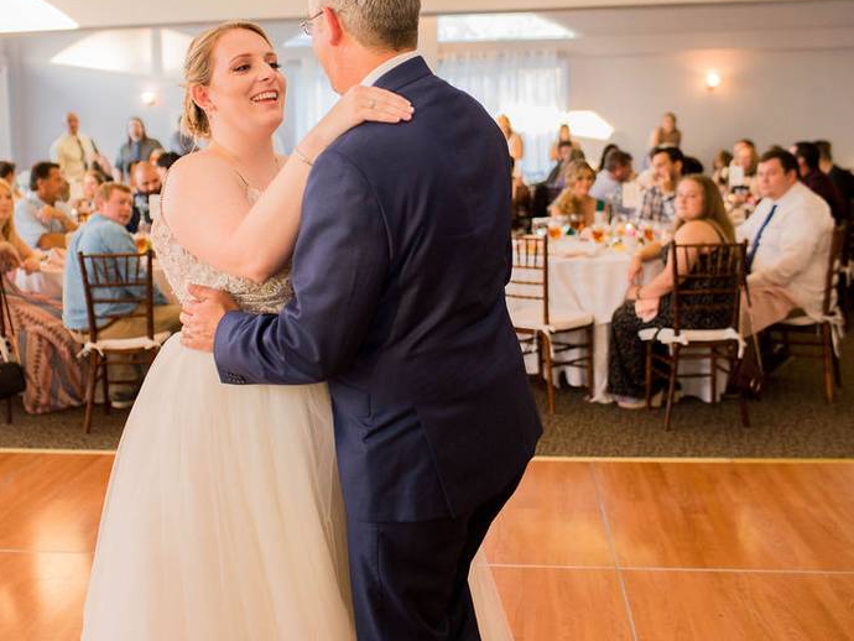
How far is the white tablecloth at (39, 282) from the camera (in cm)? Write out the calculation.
Edge pixels: (10, 279), (62, 282)
Real size ≈ 30.3 cm
Size in the image = √((62 − 10)² + (282 − 279)²) = 52 px
Focal length ≈ 1090 px
Depth = focal length × real size ÷ size in the image = 1090 × 30.3 ÷ 52 = 635.1 cm
